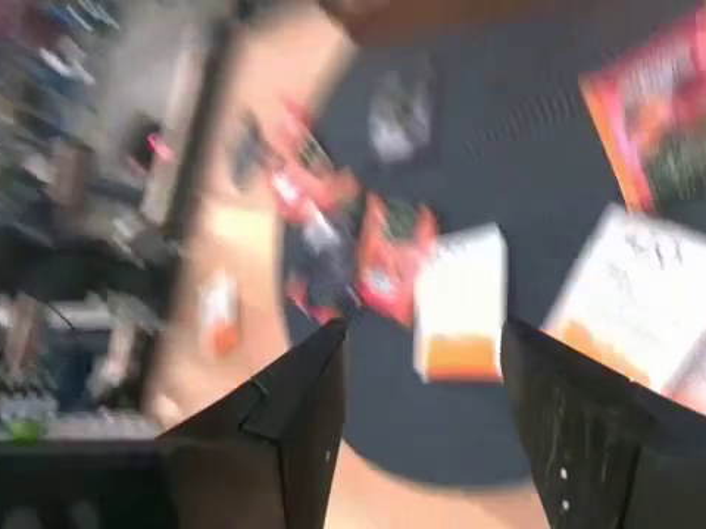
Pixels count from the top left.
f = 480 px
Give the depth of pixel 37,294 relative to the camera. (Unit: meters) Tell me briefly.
From the viewpoint of this photo, pixel 37,294 is 0.555 meters away.

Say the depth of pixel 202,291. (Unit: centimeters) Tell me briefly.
Pixel 202,291 appears at a camera distance of 58.6 centimeters.

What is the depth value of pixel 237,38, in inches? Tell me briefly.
In camera coordinates, pixel 237,38 has a depth of 25.1 inches.

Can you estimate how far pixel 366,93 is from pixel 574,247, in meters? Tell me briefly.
Pixel 366,93 lies at a distance from pixel 574,247 of about 0.231 meters.

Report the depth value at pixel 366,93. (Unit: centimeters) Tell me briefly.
Pixel 366,93 has a depth from the camera of 39.0 centimeters.

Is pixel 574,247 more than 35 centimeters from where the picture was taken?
no

